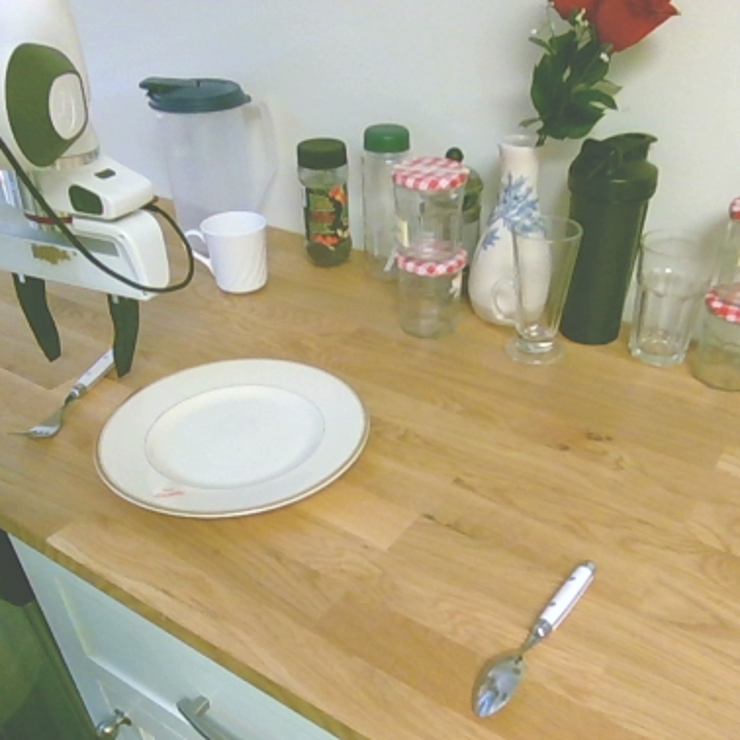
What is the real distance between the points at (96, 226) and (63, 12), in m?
0.164
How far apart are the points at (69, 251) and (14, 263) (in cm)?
7.2
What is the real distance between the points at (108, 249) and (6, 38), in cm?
18.9
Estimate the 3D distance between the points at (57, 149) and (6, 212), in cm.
16.7
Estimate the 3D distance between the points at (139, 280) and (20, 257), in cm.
13.5
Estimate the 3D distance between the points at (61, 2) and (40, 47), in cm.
7.8
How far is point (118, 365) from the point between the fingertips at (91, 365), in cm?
4.8
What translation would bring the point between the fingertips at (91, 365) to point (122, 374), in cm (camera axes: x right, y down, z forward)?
4.1, 1.3, -2.2
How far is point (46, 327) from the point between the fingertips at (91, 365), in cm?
5.6
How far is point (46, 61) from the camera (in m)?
0.568
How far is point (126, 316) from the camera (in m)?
0.761
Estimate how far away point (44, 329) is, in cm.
79.9
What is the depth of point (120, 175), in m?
0.700
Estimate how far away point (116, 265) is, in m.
0.715
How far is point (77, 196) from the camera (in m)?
0.670
